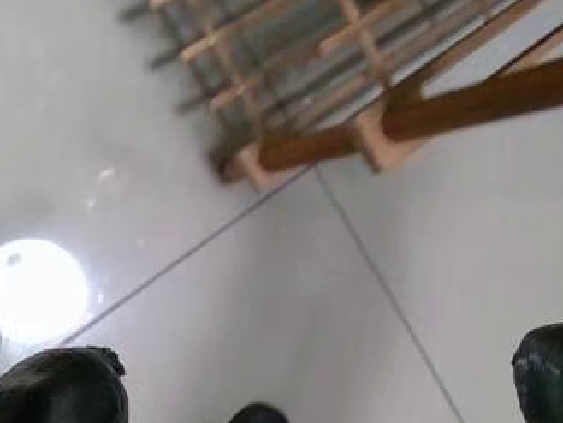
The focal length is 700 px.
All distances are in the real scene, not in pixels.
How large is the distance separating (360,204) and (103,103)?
280mm

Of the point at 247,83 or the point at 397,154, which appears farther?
the point at 247,83

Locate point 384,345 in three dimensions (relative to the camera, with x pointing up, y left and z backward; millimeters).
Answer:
(-147, -112, -749)

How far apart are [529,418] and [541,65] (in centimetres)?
28.6

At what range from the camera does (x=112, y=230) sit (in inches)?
25.38

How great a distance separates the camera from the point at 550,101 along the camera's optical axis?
0.344 m

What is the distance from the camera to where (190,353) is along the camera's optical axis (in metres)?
0.668

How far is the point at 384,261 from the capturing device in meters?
0.753

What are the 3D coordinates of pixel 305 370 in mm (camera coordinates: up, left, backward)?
(-168, -25, -712)

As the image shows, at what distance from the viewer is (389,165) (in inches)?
19.03

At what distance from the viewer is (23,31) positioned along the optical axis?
61.3cm

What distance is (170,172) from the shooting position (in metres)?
0.664

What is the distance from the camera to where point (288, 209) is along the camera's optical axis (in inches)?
27.96

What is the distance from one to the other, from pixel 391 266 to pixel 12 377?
695mm

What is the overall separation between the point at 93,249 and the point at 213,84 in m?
0.192

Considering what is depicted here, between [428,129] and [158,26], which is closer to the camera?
[428,129]

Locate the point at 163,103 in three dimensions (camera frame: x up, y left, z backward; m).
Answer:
(0.098, 0.110, -0.658)

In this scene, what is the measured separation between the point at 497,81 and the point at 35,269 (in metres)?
0.427

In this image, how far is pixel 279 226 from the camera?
0.706 m

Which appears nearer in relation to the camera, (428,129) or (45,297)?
(428,129)

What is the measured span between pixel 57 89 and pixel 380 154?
30.9 centimetres
